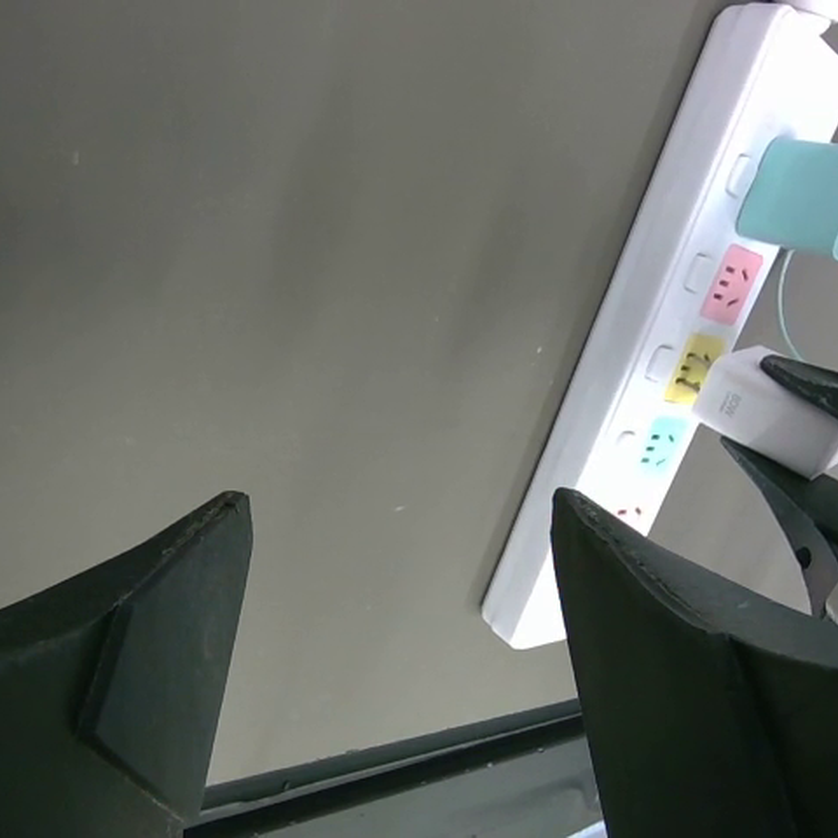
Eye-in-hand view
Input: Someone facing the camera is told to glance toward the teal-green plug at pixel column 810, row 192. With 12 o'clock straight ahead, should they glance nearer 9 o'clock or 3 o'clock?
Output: 9 o'clock.
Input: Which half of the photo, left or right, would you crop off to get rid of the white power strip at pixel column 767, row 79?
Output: Right.
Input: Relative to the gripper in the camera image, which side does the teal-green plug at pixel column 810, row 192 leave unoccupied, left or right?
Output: Left.
